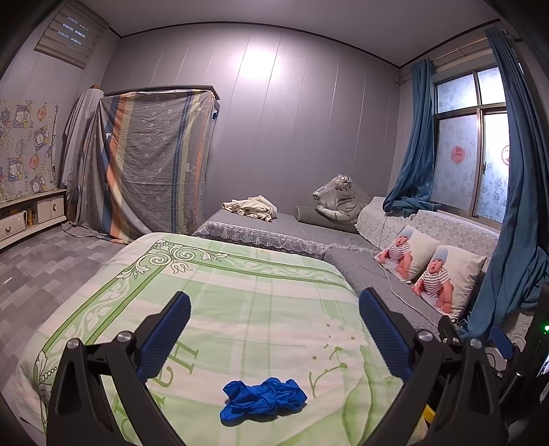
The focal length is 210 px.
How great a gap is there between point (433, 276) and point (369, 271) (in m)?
0.41

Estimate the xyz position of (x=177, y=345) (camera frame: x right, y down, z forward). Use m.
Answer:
(-0.166, 0.192, 0.297)

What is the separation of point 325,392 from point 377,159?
274.5 centimetres

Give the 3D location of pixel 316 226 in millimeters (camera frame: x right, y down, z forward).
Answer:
(430, -73, 2154)

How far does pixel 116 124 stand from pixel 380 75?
341.5 centimetres

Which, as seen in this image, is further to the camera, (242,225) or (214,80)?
(214,80)

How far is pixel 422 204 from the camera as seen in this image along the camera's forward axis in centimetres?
154.4

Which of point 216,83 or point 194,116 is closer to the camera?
point 194,116

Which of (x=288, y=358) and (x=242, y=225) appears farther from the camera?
(x=242, y=225)

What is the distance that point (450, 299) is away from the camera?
0.77 metres

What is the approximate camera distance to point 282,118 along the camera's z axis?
2.21 metres

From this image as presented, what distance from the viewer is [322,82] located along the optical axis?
2094 millimetres

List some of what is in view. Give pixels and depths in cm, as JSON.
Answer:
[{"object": "green floral cover", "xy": [240, 292], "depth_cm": 51.1}, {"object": "crumpled blue glove", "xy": [263, 400], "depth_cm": 20.8}]

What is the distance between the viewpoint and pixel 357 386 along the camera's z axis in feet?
0.87

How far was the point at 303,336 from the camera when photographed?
0.39 m

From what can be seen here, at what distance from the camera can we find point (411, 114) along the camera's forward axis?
1950mm

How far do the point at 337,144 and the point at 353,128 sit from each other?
334 millimetres

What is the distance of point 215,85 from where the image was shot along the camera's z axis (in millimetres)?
2043
